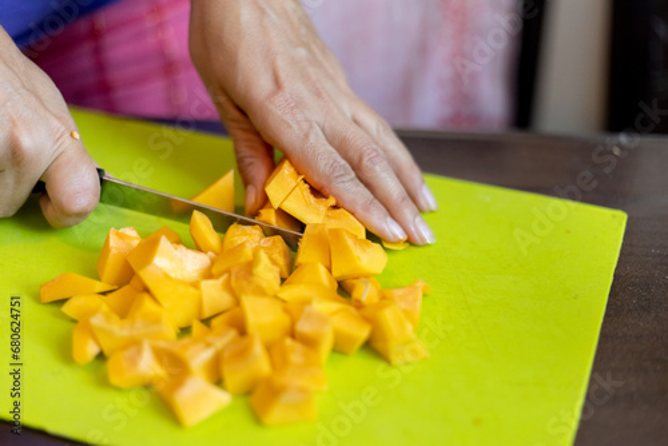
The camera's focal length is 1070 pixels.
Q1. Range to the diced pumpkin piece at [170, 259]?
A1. 609 mm.

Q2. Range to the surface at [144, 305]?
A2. 583 mm.

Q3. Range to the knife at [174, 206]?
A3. 689 mm.

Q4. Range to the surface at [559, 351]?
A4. 590 mm.

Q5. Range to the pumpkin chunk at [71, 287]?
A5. 611 mm.

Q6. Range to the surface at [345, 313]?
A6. 586 mm.

